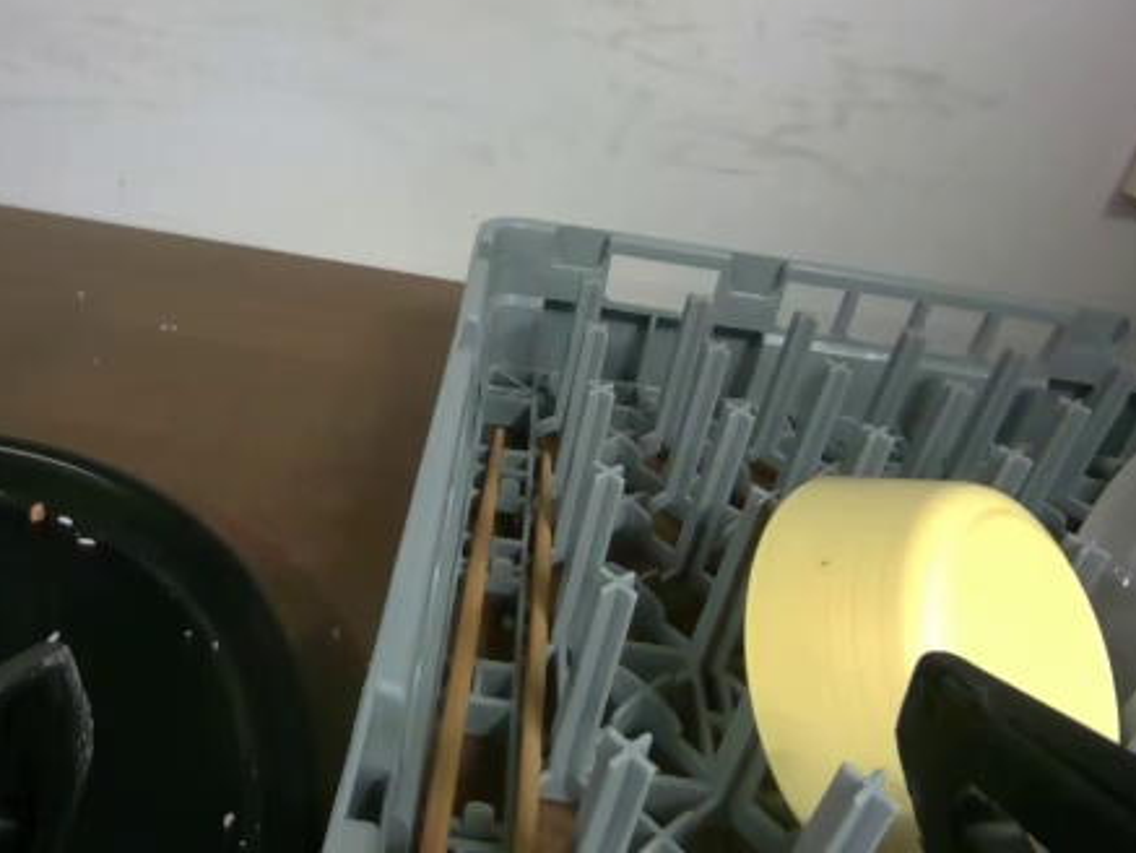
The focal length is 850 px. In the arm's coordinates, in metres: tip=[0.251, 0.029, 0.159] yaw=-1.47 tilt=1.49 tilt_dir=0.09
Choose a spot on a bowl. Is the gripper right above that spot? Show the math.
Bowl: pixel (934, 620)
Going straight down, the gripper lands: below the image
Offset right in the image ≈ 0.124 m
Offset up in the image ≈ 0.092 m
Image right, in the arm's axes = (cos(yaw), sin(yaw)) = (cos(-1.47), sin(-1.47)) = (0.101, -0.995)
Image up, in the arm's axes = (-sin(yaw), cos(yaw)) = (0.995, 0.101)
Move = offset right × image right + offset up × image up = 0.124 × (0.101, -0.995) + 0.092 × (0.995, 0.101) = (0.104, -0.114) m
Goal = tip + move = (0.251, 0.029) + (0.104, -0.114) = (0.355, -0.085) m
Distance to move = √(0.104² + (-0.114)²) = 0.154 m
Lined up (within 0.02 m)? 0.154 ≥ 0.02, so no
